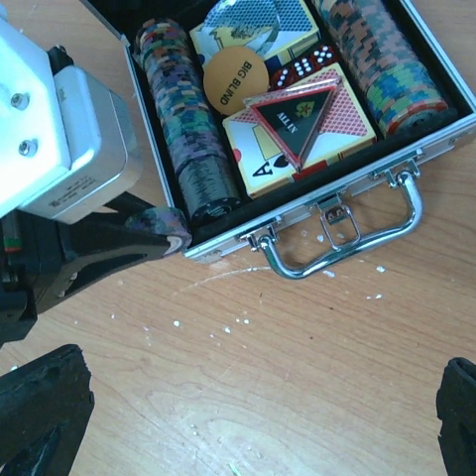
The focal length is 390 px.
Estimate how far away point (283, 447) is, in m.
0.243
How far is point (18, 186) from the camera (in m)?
0.123
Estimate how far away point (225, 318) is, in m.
0.277
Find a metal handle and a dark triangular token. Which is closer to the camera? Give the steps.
Metal handle: pixel (406, 180), depth: about 23.2 cm
Dark triangular token: pixel (292, 119), depth: about 25.9 cm
Comparison: 23.2 < 25.9
Answer: metal handle
